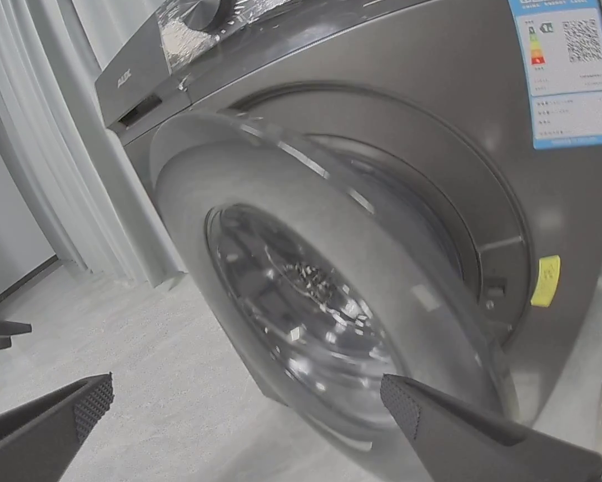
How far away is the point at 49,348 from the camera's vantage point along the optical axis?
1246 millimetres

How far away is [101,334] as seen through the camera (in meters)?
1.245

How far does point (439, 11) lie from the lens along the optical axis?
15.8 centimetres

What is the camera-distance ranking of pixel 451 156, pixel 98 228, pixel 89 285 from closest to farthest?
pixel 451 156
pixel 98 228
pixel 89 285

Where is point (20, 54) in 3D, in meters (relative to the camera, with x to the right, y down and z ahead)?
(-1.404, -0.996, 0.870)

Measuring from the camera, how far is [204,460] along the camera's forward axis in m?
0.600

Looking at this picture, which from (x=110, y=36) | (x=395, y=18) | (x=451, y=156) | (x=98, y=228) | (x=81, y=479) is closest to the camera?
(x=395, y=18)

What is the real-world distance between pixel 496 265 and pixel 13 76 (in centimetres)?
220.0

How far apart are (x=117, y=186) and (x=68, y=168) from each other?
39.6 centimetres

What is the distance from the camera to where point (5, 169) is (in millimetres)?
2253

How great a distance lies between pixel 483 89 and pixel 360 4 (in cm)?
10.5

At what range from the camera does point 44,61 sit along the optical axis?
2.789 ft

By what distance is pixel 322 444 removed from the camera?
59.1cm

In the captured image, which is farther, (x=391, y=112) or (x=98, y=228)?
(x=98, y=228)

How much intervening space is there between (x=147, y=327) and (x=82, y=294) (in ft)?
3.646

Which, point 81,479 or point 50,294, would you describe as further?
point 50,294

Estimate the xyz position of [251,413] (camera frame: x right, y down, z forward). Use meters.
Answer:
(-0.117, 0.468, 0.706)

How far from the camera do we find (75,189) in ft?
4.150

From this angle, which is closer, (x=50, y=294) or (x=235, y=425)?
(x=235, y=425)

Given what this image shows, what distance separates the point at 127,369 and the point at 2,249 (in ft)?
10.332

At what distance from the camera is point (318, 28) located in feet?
0.642

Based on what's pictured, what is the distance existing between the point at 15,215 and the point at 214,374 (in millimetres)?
3558

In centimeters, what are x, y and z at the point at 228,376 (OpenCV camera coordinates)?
(-21.6, 42.8, 84.1)
